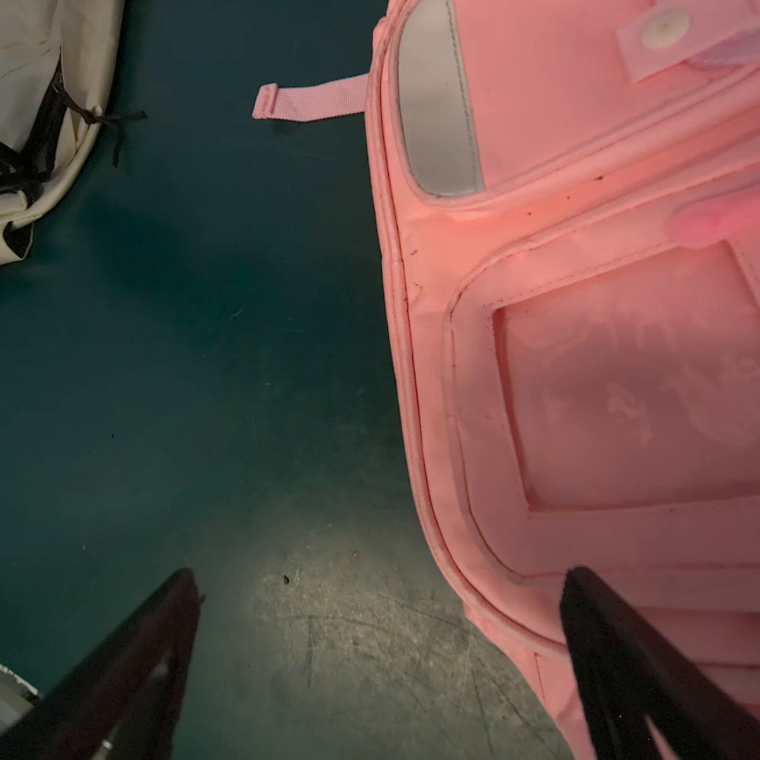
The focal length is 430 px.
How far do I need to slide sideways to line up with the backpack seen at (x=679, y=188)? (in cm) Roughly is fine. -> right: 10 centimeters
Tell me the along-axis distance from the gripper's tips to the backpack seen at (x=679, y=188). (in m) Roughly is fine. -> 0.08 meters
